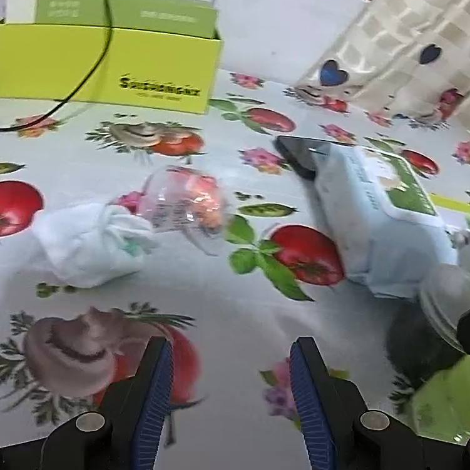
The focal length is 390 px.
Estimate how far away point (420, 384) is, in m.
0.23
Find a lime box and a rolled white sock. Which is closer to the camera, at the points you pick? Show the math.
Lime box: pixel (111, 62), depth ≈ 37.9 cm
Rolled white sock: pixel (89, 243), depth ≈ 20.9 cm
Comparison: 20.9 < 37.9
Closer to the camera: rolled white sock
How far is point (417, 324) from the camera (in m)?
0.22
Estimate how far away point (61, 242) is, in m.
0.21
